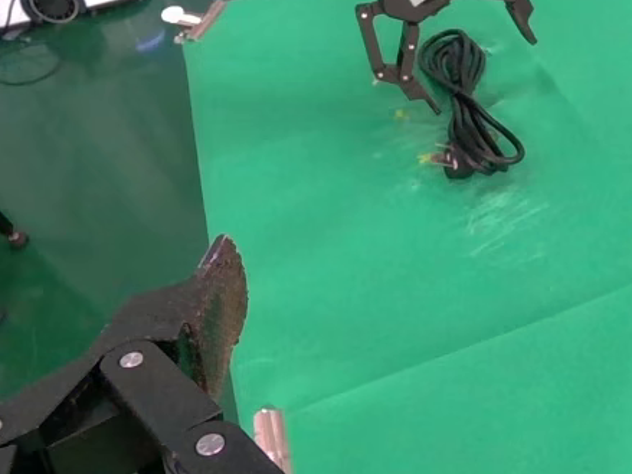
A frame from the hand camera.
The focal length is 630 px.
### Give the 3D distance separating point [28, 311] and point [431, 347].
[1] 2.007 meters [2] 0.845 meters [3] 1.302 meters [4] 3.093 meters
[3]

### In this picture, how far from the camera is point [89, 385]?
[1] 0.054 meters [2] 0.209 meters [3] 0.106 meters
[3]

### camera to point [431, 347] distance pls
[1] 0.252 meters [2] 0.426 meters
[2]

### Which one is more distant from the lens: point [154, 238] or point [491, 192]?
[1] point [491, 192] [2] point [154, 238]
[2]

